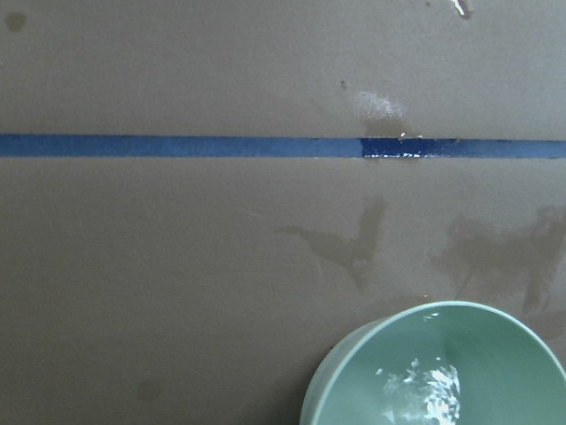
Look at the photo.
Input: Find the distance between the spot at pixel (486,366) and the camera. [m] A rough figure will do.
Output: 0.20
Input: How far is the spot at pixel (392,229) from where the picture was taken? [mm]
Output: 215
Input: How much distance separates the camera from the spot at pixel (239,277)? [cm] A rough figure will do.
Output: 19
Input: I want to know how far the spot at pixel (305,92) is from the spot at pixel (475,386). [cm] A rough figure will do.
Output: 16
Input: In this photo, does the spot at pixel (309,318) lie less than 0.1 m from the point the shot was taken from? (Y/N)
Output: N
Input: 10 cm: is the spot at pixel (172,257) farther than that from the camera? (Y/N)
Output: Y
